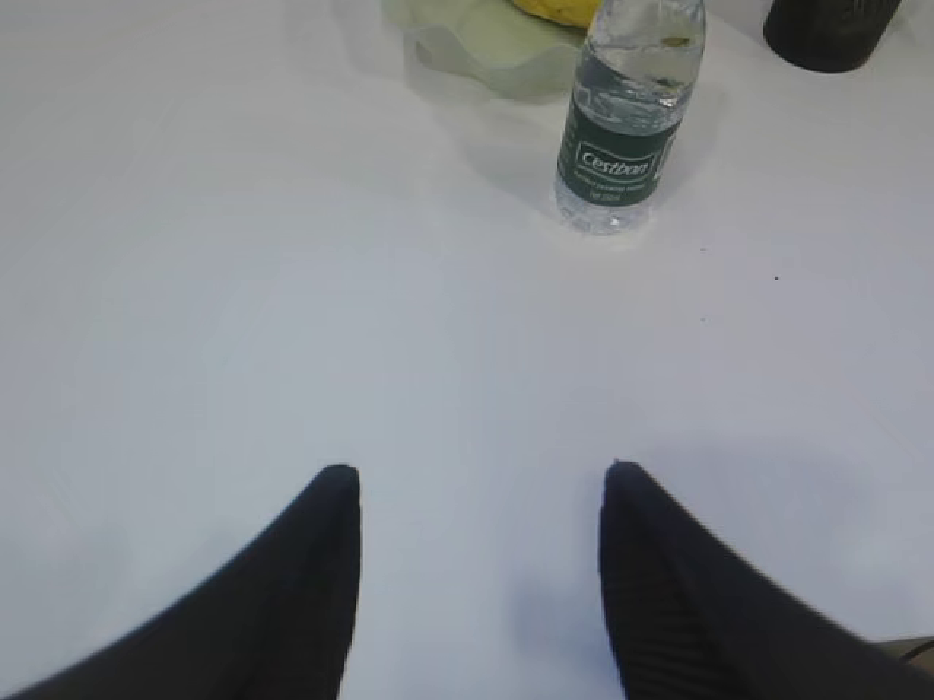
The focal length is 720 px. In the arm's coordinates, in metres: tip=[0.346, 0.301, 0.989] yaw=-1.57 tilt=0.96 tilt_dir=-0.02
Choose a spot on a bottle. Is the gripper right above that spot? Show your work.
Bottle: at (644, 47)
Where the gripper would land: (449, 693)
Offset right in the image ~ 0.080 m
Offset up in the image ~ 0.254 m
Image right, in the arm's axes = (cos(yaw), sin(yaw)) = (cos(-1.57), sin(-1.57)) = (0.001, -1.000)
Image up, in the arm's axes = (-sin(yaw), cos(yaw)) = (1.000, 0.001)
Move = offset right * image right + offset up * image up = 0.080 * (0.001, -1.000) + 0.254 * (1.000, 0.001) = (0.254, -0.080) m
Target = tip + move = (0.346, 0.301) + (0.254, -0.080) = (0.600, 0.221) m
Length of the move = sqrt(0.254**2 + (-0.080)**2) = 0.266 m
Lined up (within 0.02 m)? 0.266 >= 0.02, so no
